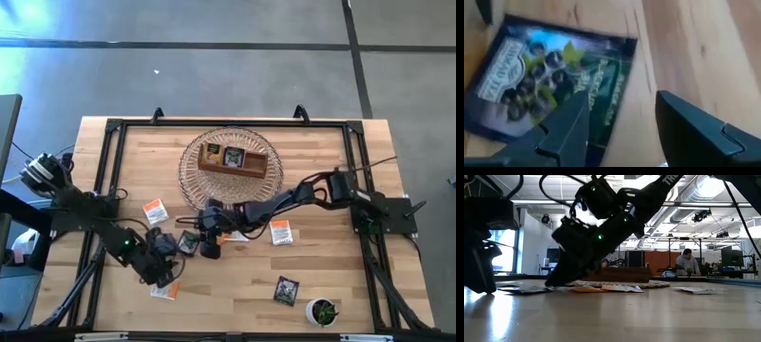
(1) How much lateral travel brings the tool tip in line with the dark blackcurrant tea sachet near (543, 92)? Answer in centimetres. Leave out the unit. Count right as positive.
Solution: -3.9
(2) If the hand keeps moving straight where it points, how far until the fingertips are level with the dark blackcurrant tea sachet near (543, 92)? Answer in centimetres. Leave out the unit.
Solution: 1.6
